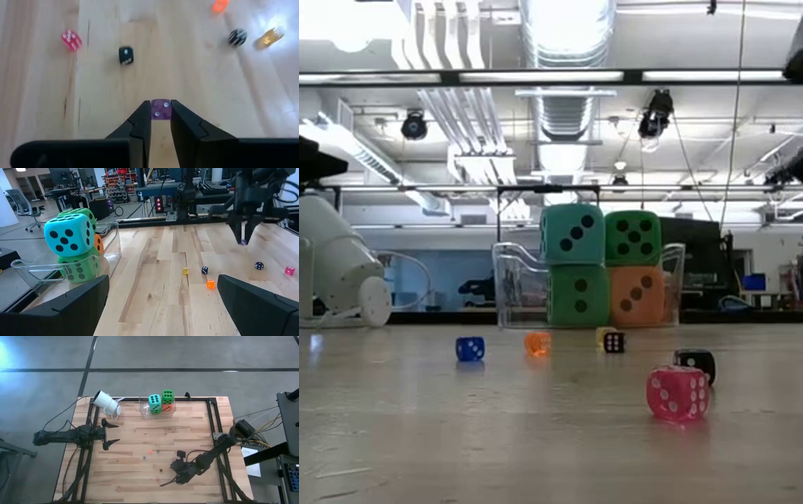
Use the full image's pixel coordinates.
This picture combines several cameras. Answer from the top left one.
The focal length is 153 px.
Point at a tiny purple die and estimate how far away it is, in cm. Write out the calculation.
Pixel: (160, 108)
Endpoints: (161, 99), (161, 119)
Span in the image = 119 - 99 = 20 px
True span ≈ 1.4 cm
Distance = focal length × true span / span in the image = 153 × 1.4 / 20 = 10.7 cm
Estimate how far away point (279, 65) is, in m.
0.175
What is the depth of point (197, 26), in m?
0.183
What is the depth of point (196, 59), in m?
0.167
